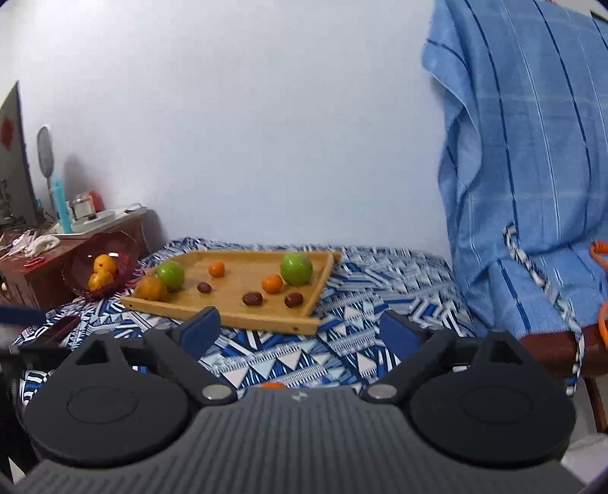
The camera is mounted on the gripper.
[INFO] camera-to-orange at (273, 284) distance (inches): 18.0
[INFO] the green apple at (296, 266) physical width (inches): 2.2
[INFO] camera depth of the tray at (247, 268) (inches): 22.9
